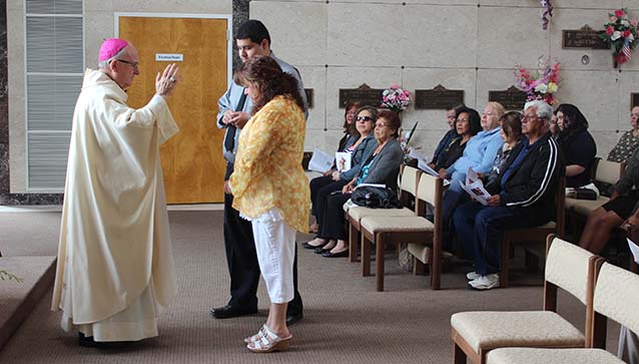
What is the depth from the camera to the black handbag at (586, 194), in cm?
684.4
